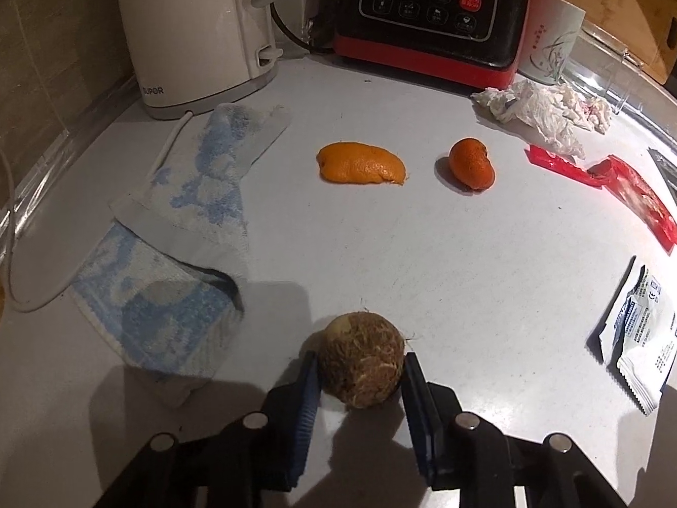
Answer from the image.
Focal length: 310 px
Query: What does the brown hairy taro root measure across? Use a full sentence.
Result: The width of the brown hairy taro root is 0.030 m.
Query: Pick the farther one: the white counter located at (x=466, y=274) or the brown hairy taro root. Use a full sentence.
Result: Depth comparison of the white counter and the brown hairy taro root: the farther is the white counter.
Query: distance camera the blue-white towel
Use a full sentence.
Result: The camera is separated from the blue-white towel by 0.150 m.
Query: Calculate the distance from the blue-white towel located at (x=173, y=264) to the brown hairy taro root located at (x=363, y=360). Use a full sentence.
Result: The brown hairy taro root lies at a distance from the blue-white towel of about 0.120 m.
